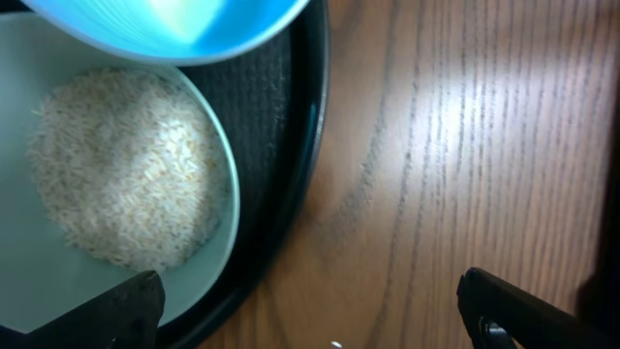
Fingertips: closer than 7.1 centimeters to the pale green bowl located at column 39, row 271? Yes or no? no
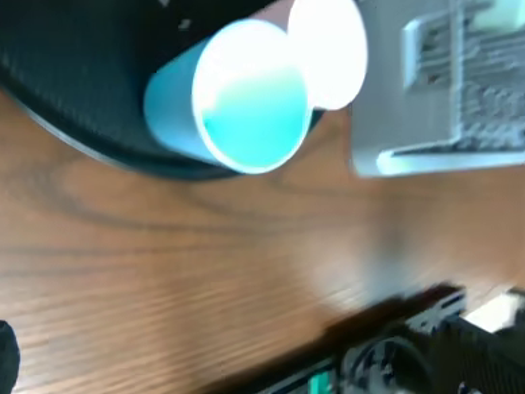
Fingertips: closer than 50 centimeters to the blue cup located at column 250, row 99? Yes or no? yes
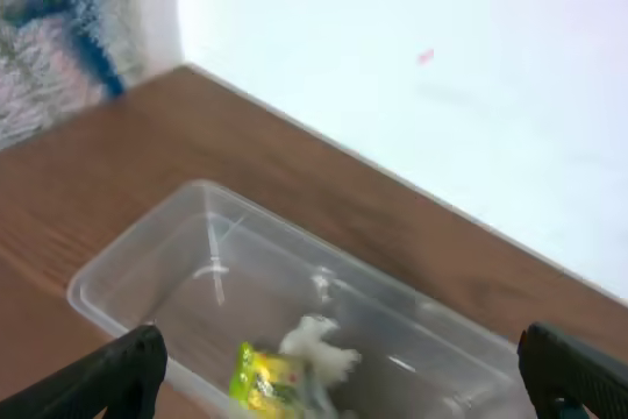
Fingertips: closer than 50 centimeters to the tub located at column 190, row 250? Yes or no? yes
